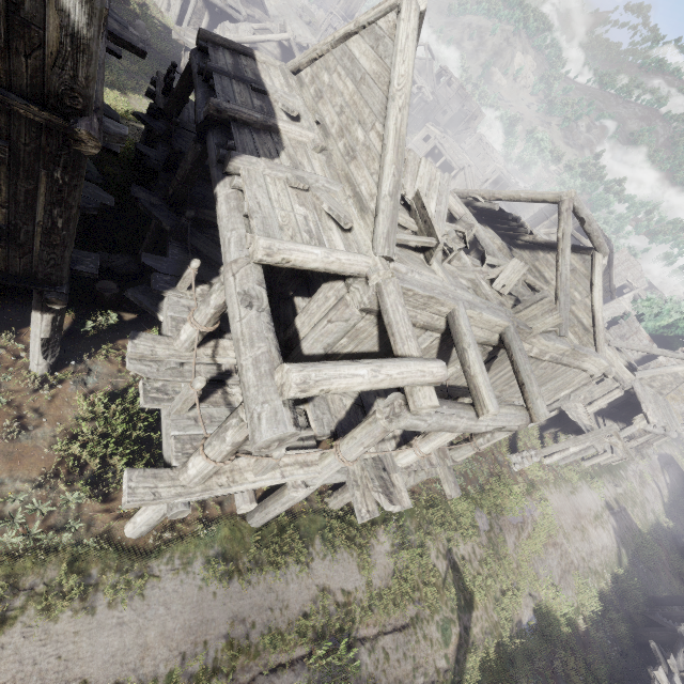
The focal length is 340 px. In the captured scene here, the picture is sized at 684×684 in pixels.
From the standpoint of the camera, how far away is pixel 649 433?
2186 centimetres

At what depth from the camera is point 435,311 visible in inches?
288

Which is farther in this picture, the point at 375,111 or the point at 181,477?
the point at 375,111

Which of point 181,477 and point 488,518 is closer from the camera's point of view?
point 181,477

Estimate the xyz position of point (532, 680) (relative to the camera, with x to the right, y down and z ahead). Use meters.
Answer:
(5.80, 10.28, 10.40)

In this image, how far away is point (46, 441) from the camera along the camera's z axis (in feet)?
21.0

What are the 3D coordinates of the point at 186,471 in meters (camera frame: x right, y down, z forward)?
(-2.26, 1.89, 4.96)

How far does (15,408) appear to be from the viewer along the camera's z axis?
6410 mm

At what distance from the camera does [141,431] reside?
6871 millimetres

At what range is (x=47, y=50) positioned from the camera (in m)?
3.18

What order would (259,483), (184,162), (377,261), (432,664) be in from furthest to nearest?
(432,664)
(184,162)
(377,261)
(259,483)

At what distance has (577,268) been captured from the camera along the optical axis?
53.2 feet

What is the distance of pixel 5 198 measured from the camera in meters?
4.10

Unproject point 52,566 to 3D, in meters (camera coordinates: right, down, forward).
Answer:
(-4.67, 3.63, 5.52)

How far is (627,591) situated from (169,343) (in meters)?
24.3

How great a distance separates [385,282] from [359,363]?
2212 millimetres

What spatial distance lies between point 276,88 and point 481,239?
987 cm

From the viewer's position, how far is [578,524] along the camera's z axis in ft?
58.6

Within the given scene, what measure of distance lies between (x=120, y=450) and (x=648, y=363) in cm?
4451

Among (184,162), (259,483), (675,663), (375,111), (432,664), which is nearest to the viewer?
(259,483)

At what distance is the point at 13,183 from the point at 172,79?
9875 mm

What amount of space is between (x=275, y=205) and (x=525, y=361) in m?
6.77

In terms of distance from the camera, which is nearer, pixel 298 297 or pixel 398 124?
pixel 398 124
